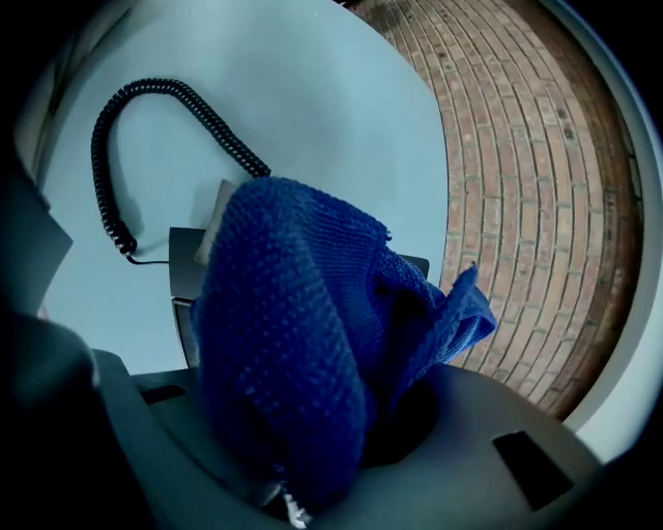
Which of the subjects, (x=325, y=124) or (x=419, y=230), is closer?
(x=325, y=124)

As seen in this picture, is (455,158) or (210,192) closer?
(210,192)

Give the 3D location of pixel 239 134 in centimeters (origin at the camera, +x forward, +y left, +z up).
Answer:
(10.2, 8.0, 11.3)

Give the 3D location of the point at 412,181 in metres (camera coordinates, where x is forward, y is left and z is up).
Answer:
(0.282, -0.168, 0.168)

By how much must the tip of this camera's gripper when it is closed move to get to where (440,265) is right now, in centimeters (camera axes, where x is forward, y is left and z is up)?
(37.0, -38.4, 4.4)

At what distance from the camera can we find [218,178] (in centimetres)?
10.3

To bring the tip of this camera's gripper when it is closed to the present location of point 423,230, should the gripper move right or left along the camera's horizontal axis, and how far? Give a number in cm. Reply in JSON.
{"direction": "right", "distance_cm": 22.7}

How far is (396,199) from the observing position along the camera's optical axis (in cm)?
25.2

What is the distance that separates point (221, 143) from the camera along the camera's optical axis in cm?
9.1

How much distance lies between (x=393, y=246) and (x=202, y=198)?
0.900 ft

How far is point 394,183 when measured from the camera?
24.2cm

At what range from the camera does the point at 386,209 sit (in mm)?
240

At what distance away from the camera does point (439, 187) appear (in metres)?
0.389

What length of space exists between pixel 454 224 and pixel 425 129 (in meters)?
0.310

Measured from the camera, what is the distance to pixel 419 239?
1.093 ft

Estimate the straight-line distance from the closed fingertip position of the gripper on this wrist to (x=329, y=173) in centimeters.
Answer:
16.6

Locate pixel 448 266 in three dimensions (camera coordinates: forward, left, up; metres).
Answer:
(0.473, -0.406, -0.013)

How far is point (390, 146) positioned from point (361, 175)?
104 millimetres

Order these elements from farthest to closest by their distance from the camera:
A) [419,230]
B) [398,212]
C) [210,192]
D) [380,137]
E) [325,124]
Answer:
[419,230] → [398,212] → [380,137] → [325,124] → [210,192]

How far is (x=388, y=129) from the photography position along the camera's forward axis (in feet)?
0.704

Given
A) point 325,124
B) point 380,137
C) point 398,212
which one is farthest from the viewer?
point 398,212

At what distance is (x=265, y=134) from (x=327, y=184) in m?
0.083

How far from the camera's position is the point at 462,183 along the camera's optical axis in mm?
396

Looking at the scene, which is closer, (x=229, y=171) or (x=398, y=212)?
(x=229, y=171)

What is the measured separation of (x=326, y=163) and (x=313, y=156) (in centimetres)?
1.8

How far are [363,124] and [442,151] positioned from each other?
0.431 metres
